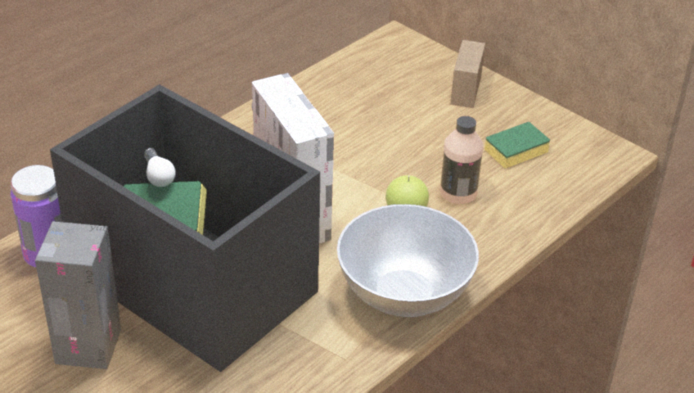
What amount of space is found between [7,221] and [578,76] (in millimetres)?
1757

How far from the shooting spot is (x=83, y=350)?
5.132 feet

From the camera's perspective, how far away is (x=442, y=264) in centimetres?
172.9

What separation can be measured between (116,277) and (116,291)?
30mm

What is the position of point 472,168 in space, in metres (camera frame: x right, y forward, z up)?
(0.191, 1.821, 0.043)

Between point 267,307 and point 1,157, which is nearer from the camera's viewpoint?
point 267,307

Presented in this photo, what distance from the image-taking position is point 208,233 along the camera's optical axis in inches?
70.41

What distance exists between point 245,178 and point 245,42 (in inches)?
89.09

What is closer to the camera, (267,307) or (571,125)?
(267,307)

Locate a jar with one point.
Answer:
(34, 207)

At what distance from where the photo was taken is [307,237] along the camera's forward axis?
5.289 ft

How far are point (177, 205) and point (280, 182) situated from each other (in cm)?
14.9

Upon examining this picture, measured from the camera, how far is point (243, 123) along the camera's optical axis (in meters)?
2.007

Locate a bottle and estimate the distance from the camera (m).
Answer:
(461, 162), 1.810 m

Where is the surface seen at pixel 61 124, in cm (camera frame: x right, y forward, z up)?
(-83.4, 350.4, 20.9)

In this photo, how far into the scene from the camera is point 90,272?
1.470 m

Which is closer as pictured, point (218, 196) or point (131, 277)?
point (131, 277)

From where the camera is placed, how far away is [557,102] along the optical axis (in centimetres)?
207.1

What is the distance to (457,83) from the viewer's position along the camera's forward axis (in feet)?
6.666
